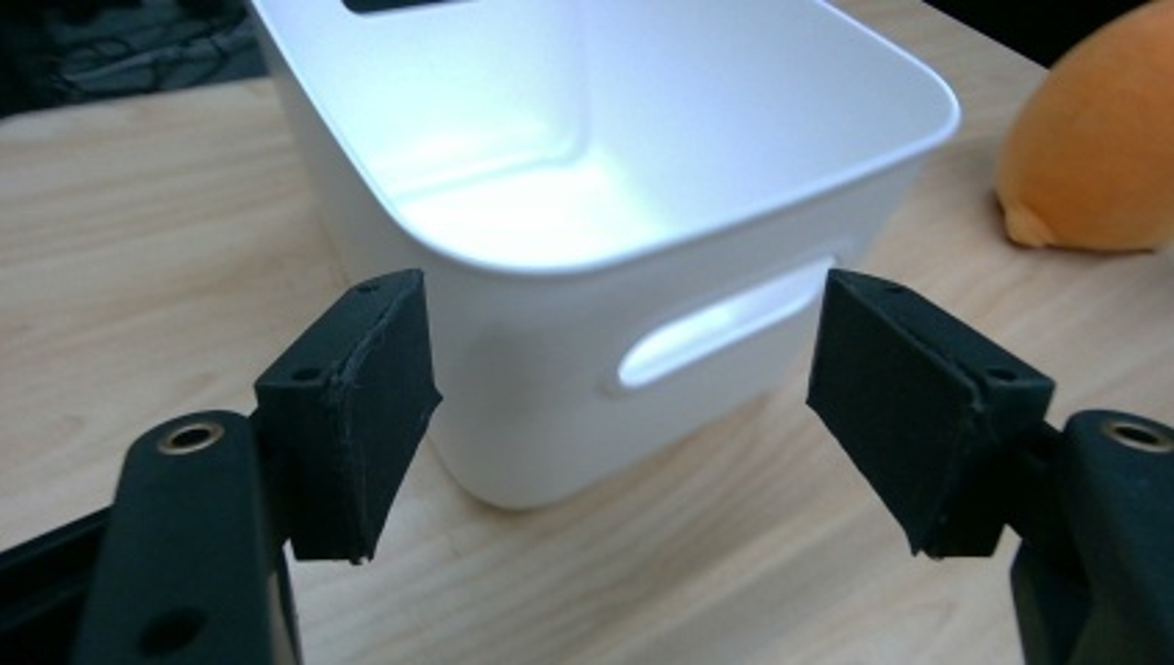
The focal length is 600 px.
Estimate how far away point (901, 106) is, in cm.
22.0
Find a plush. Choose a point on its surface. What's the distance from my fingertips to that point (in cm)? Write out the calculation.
Where the fingertips would meet: at (641, 367), depth ≈ 11.2 cm
Plush: at (1086, 159), depth ≈ 33.9 cm
Forward = object depth - fingertip depth = 33.9 - 11.2 = 22.7 cm
Right of the fingertips ≈ 27.6 cm
Down from the fingertips ≈ -10.5 cm
Straight-line distance = sqrt(forward^2 + right^2 + down^2) = sqrt(22.7^2 + 27.6^2 + (-10.5)^2) = 37.2 cm
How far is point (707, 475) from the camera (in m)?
0.258
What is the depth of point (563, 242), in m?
0.334
